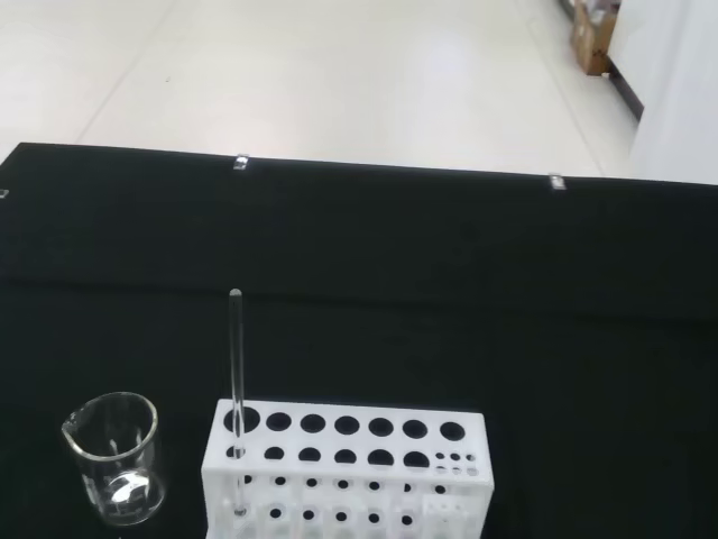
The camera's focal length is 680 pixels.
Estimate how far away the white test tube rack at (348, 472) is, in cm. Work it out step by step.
Actual span: about 22.8 cm
Opposite edges: (201, 468), (491, 468)
Span in the image = 491 - 201 = 290 px
Distance = focal length * actual span / span in the image = 680 * 22.8 / 290 = 53.5 cm
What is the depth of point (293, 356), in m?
0.750
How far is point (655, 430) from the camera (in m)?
0.704
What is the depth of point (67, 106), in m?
2.846
